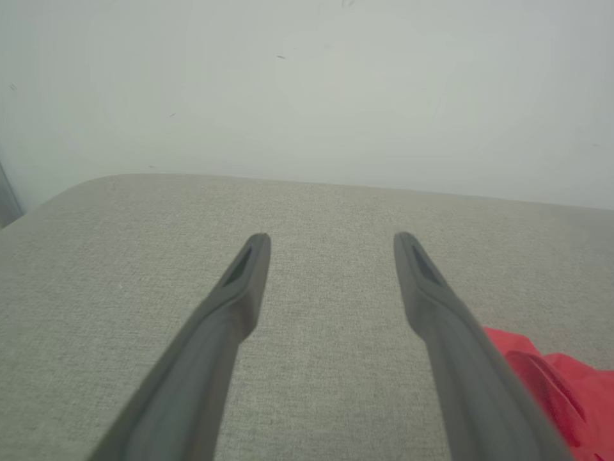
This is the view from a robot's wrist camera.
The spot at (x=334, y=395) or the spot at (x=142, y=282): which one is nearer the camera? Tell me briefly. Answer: The spot at (x=334, y=395) sits closer.
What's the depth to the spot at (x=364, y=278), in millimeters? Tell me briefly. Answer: The camera is 293 millimetres from the spot at (x=364, y=278).
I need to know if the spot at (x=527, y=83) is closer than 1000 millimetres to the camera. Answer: Yes.
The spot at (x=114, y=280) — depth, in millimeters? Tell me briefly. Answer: It's roughly 290 millimetres from the lens.
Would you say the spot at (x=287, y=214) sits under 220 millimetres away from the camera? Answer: No.
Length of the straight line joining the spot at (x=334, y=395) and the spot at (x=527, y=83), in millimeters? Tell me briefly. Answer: It's about 629 millimetres.
